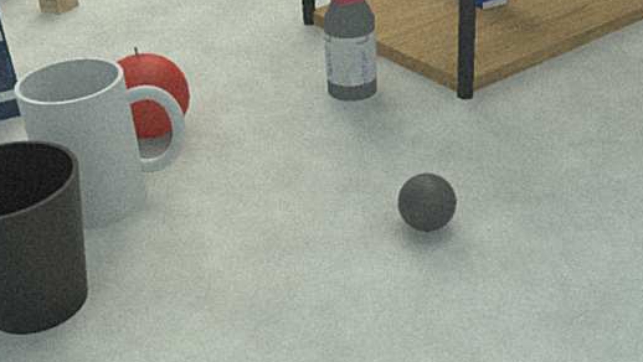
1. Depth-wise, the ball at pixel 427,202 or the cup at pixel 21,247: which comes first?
I'd say the cup.
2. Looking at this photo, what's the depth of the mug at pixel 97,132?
It's about 58.3 cm away.
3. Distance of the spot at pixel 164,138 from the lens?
Depth: 72.5 cm.
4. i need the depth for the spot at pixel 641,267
54.2 cm, roughly.
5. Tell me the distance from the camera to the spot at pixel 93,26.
About 95.1 cm.
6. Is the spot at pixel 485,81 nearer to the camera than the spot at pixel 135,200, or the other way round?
The spot at pixel 135,200 is the nearer one.
